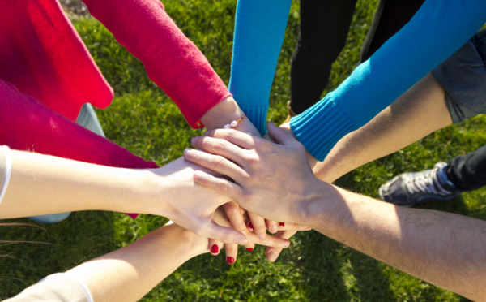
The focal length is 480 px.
Input: need width of the grey sneaker at [419, 187]
(in m)
Output: 0.10 m
Input: distance camera the grey sneaker at [419, 187]
(in m)
Output: 1.54 m
